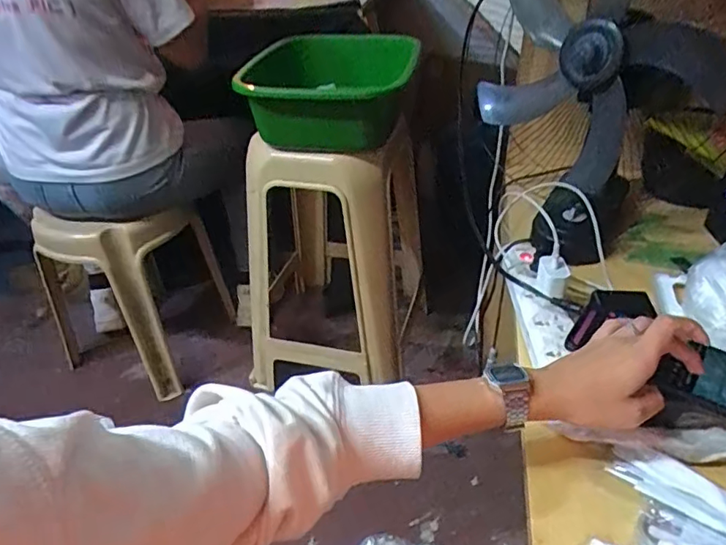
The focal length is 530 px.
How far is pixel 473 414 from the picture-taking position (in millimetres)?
401

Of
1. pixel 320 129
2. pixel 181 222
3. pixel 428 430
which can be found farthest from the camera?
pixel 181 222

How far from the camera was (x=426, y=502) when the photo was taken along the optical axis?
1.032 m

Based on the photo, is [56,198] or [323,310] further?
[323,310]

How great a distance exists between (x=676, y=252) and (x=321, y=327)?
3.309 feet

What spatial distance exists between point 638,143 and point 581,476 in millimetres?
486

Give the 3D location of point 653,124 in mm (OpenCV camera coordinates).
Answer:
(389, -197, 707)

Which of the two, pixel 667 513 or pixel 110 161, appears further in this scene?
pixel 110 161

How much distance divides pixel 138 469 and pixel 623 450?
1.328 feet

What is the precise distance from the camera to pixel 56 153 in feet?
3.120

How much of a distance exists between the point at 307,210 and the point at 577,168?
0.651m

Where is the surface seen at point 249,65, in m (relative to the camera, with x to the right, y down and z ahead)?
(-0.191, -0.346, 0.886)

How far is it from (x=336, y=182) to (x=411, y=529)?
2.168 ft

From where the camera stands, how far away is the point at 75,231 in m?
1.082

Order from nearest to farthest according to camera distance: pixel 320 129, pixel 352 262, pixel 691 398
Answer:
1. pixel 691 398
2. pixel 320 129
3. pixel 352 262

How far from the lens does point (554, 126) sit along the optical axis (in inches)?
35.22

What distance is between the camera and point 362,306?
108.8cm

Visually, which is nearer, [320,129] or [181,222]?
[320,129]

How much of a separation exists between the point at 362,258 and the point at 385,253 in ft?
0.169

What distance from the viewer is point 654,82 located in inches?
29.32

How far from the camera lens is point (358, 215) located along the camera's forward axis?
992 millimetres

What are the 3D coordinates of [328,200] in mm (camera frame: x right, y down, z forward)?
(-77, -164, 1202)

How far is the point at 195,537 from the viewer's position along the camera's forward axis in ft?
0.883
